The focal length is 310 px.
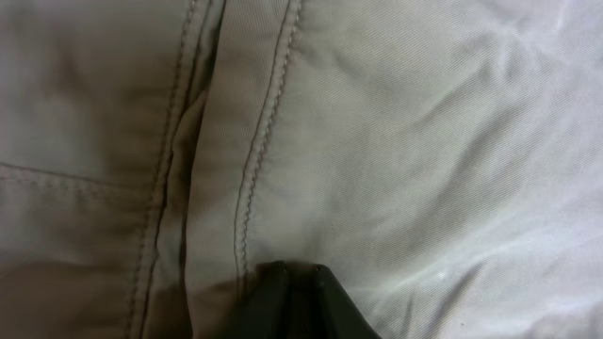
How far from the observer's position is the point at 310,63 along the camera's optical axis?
0.275ft

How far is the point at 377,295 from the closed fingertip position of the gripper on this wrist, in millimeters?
26

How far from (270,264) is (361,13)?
7.6cm

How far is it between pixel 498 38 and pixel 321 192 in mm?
72

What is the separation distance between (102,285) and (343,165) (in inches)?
2.97

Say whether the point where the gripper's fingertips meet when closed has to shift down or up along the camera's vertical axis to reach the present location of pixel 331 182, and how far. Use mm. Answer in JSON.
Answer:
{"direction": "up", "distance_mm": 30}

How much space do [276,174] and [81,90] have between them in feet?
0.179

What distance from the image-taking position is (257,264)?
8.9 centimetres

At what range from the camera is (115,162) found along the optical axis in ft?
0.266

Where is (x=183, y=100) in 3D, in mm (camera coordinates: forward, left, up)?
(83, 33, 19)

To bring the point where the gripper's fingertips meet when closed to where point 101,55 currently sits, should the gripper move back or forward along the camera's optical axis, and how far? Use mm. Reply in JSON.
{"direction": "back", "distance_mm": 18}

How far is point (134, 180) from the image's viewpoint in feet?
0.271

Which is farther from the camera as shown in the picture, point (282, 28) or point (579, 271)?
point (579, 271)

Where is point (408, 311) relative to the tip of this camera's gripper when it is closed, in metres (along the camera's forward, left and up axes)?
(0.007, -0.036, -0.014)

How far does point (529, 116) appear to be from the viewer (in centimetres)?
9.8

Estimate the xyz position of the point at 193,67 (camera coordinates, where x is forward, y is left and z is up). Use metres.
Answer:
(0.082, 0.030, 0.028)

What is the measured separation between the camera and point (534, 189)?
10.0 cm

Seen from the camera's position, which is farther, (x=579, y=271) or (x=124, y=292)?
(x=579, y=271)

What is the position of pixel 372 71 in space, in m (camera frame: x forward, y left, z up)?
(0.087, -0.020, 0.028)

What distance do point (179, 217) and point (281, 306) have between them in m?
0.037

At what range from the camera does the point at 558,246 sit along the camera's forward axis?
10.8cm

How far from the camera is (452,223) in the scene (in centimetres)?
9.5

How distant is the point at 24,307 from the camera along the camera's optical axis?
8.1cm

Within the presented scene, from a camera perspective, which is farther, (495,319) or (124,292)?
(495,319)
